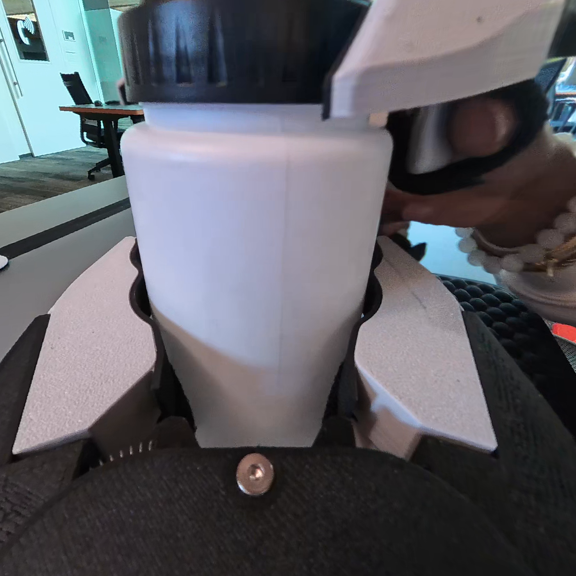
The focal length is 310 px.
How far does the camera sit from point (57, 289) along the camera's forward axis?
323 mm

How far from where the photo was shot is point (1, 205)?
2.36 m

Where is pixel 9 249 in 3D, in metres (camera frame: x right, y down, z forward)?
(-0.382, -0.052, 0.387)

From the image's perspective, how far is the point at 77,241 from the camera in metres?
0.42

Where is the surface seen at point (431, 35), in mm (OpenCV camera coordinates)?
(21, -38, 47)

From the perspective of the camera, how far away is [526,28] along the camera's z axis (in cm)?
5.5

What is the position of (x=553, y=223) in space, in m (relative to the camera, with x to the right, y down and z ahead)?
(0.135, -0.035, 0.176)

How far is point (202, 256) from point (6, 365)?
0.169 feet

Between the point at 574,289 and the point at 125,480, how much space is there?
0.810 ft

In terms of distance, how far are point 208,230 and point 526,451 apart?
0.07 meters

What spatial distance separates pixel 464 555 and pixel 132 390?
0.06 m

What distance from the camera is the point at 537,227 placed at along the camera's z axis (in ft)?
0.58

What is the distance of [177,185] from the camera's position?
59mm

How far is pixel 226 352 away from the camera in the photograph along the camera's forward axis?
81 mm

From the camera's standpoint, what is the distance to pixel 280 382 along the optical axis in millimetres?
88

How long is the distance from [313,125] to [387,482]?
6.1 centimetres

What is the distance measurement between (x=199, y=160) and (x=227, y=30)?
21 mm

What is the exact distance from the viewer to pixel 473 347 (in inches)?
3.21
